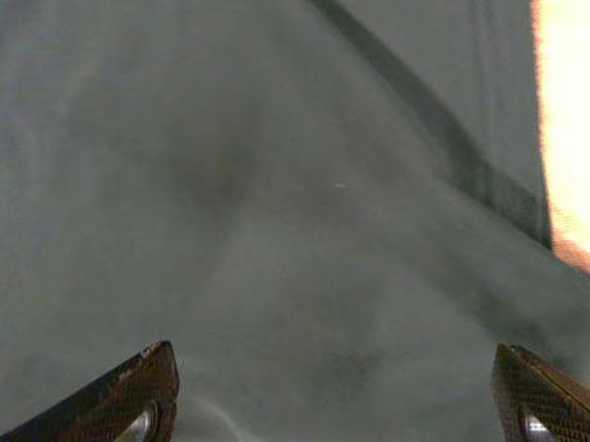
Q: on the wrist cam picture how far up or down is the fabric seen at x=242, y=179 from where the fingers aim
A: In the tool frame, the up-or-down offset from the tool line to the fabric is 0.3 inches up.
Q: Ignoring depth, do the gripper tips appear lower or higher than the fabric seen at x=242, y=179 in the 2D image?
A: In the 2D image, the gripper tips appear lower than the fabric seen at x=242, y=179.
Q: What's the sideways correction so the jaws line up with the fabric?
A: Seen from the wrist camera, the fabric is offset from the fingertips by 1.8 inches to the left.
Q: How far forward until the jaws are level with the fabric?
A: The fabric lies ahead of the gripper tips, along the gripper axis, by 4.0 inches.
